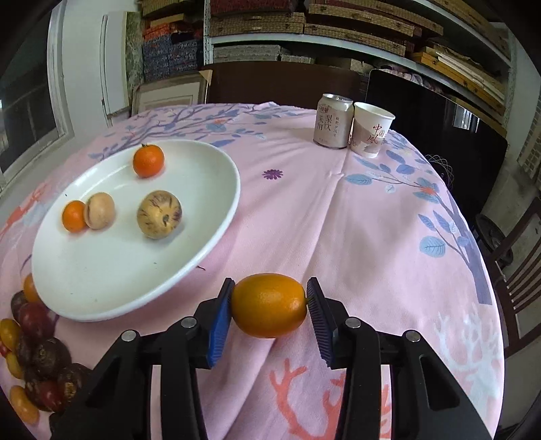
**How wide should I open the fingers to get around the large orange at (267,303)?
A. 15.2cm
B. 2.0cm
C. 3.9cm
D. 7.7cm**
C

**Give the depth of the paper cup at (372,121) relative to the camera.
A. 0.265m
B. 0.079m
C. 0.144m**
A

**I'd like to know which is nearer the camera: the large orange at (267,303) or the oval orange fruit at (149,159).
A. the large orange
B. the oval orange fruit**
A

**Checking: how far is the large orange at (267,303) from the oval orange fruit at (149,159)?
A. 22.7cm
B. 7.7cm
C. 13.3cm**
A

